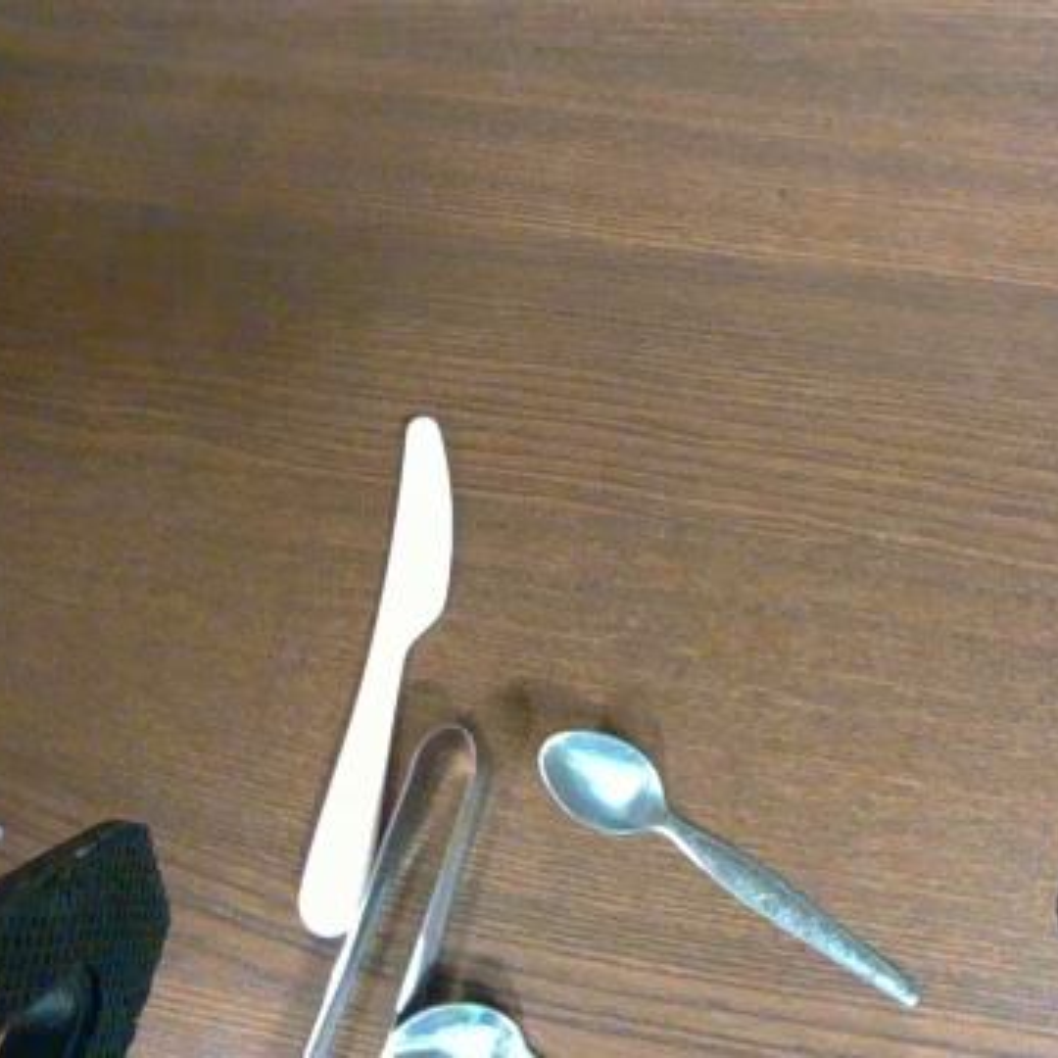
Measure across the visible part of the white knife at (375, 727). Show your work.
Physical span ≈ 17.2 cm
Endpoints: (327, 937), (443, 442)
Apparent span = √((443 − 327)² + (937 − 442)²) = 508 px
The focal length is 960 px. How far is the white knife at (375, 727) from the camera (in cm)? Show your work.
Distance = focal length × physical span ÷ apparent span = 960 × 17.2 ÷ 508 = 32.5 cm
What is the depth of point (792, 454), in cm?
33.6
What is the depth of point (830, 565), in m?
0.323
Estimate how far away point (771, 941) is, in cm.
29.2
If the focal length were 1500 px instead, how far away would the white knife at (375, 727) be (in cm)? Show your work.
Distance = focal length × physical span ÷ apparent span = 1500 × 17.2 ÷ 508 = 50.8 cm
